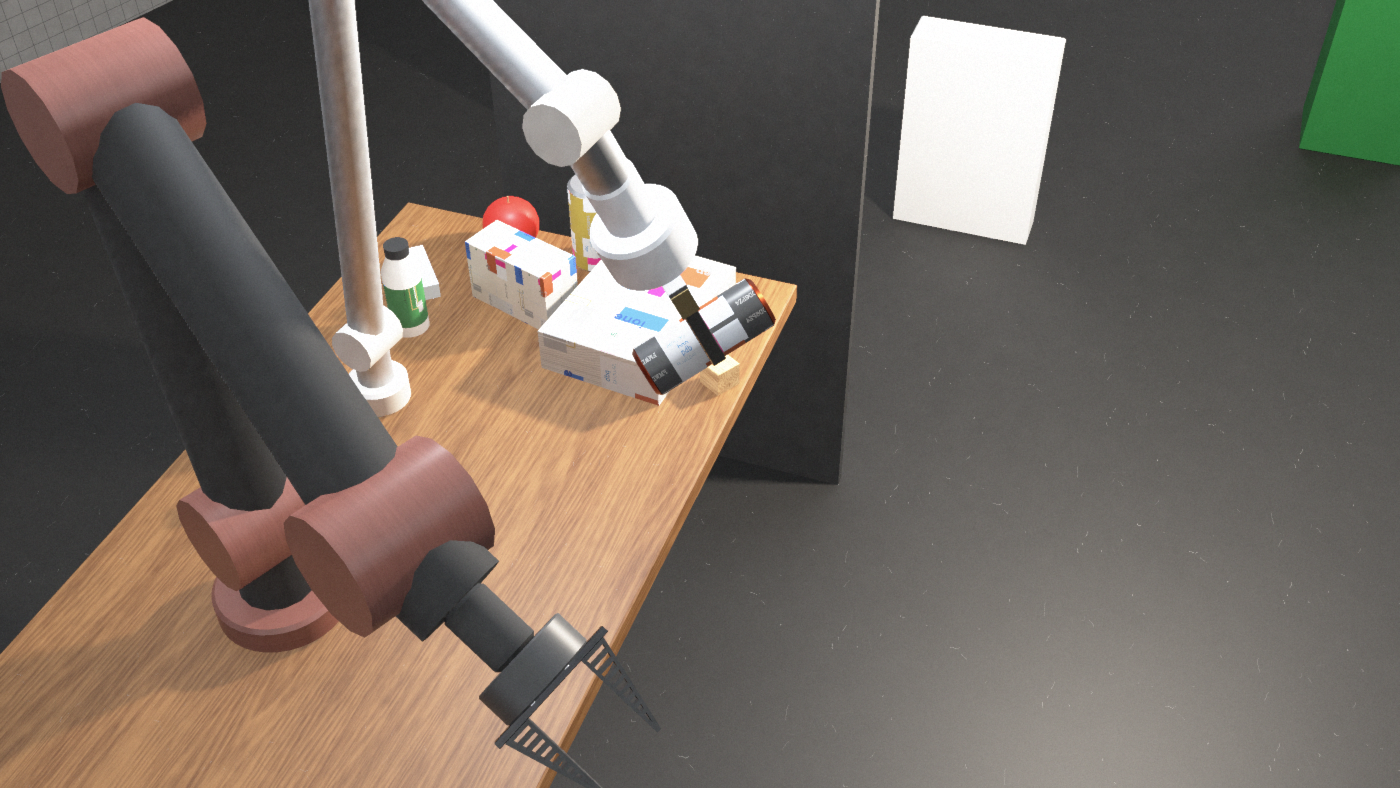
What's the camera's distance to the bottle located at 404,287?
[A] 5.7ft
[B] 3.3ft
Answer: A
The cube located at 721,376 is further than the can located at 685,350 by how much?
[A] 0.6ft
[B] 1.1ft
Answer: B
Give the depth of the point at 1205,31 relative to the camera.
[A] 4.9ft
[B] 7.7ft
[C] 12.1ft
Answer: C
